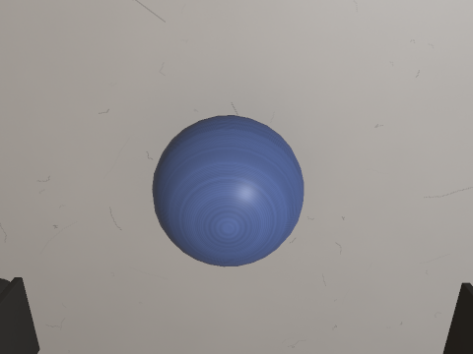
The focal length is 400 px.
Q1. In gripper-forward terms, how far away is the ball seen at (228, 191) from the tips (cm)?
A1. ~5.5 centimetres.

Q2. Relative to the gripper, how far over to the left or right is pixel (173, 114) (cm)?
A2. 3.3 centimetres to the left.

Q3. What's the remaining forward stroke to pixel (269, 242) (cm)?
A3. ~5.8 centimetres.

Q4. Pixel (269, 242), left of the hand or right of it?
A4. Right.

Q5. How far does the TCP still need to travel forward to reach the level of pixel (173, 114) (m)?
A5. ~0.118 metres.

